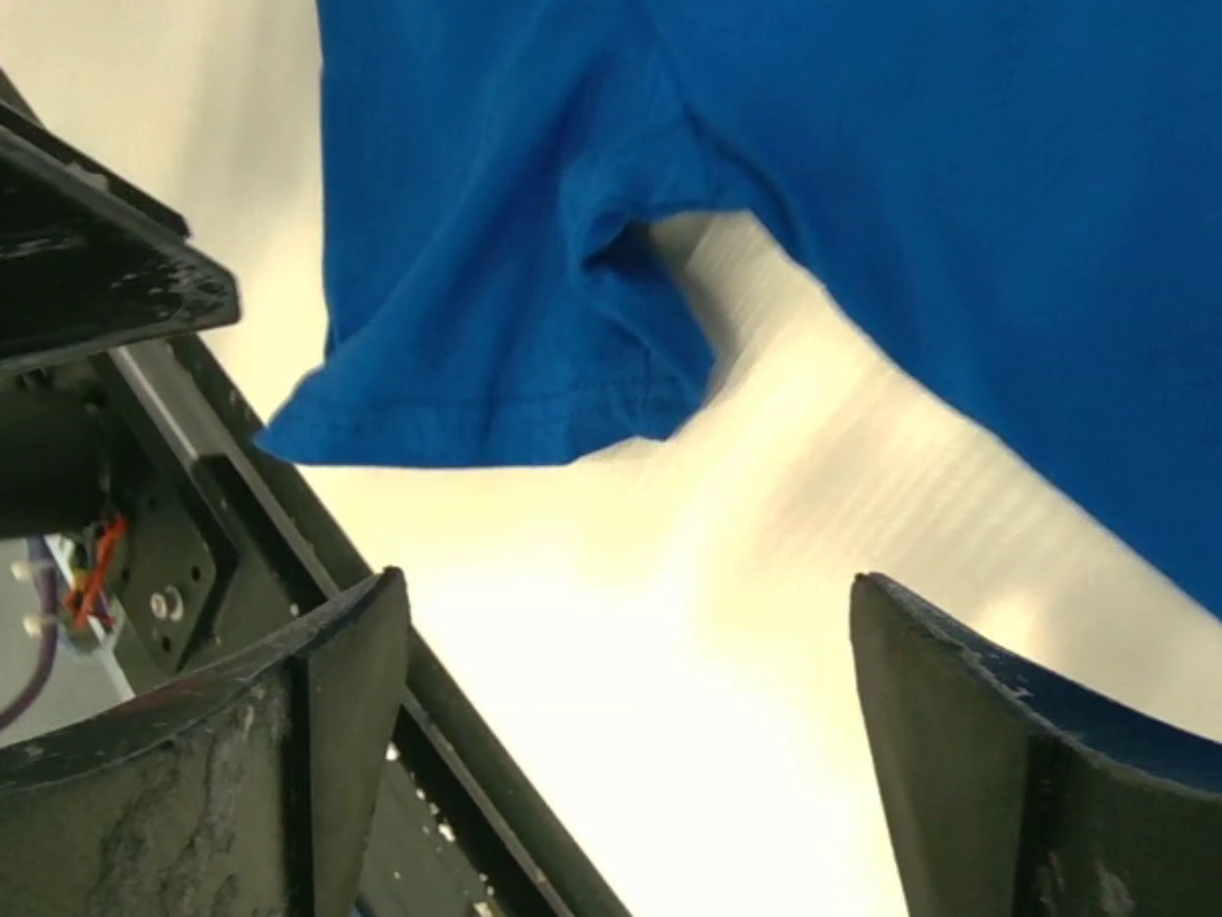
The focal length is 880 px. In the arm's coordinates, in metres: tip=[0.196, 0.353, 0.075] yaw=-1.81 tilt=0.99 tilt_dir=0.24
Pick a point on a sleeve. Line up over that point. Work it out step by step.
Sleeve: pixel (482, 365)
Spot straight below the gripper: (790, 554)
Offset right in the picture ≈ -0.088 m
Offset up in the picture ≈ 0.047 m
Picture right, in the arm's axes = (cos(yaw), sin(yaw)) = (cos(-1.81), sin(-1.81)) = (-0.237, -0.972)
Picture up, in the arm's axes = (-sin(yaw), cos(yaw)) = (0.972, -0.237)
Move = offset right · picture right + offset up · picture up = -0.088 · (-0.237, -0.972) + 0.047 · (0.972, -0.237) = (0.067, 0.074) m
Target = tip + move = (0.196, 0.353) + (0.067, 0.074) = (0.263, 0.427) m
Distance to move = √(0.067² + 0.074²) = 0.100 m
Lined up before moving (within 0.02 m)? 0.100 ≥ 0.02, so no
